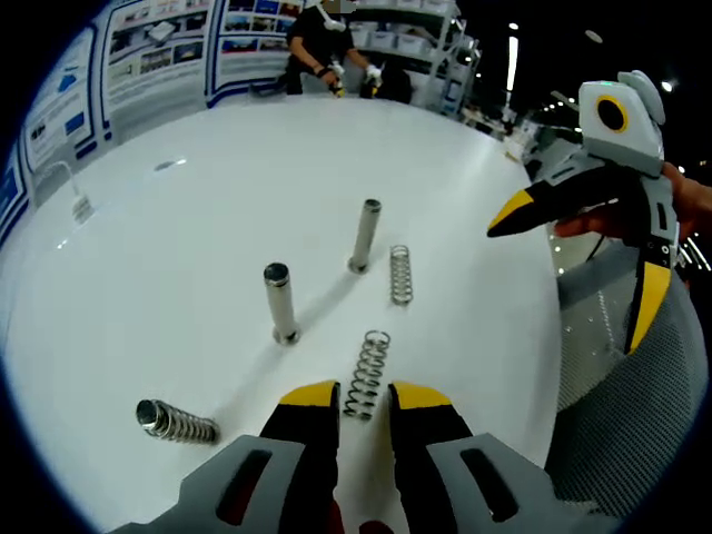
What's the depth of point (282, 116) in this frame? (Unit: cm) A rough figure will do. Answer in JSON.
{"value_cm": 53}

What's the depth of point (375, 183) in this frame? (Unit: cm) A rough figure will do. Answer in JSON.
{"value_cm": 29}

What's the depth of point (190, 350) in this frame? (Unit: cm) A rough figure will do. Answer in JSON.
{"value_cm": 11}

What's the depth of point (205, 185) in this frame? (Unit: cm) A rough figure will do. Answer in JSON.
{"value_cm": 24}

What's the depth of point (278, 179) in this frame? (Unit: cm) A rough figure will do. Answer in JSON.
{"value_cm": 26}

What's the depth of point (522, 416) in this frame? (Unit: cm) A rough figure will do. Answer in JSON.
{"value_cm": 12}

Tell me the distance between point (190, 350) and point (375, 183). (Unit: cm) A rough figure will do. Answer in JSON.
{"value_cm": 28}

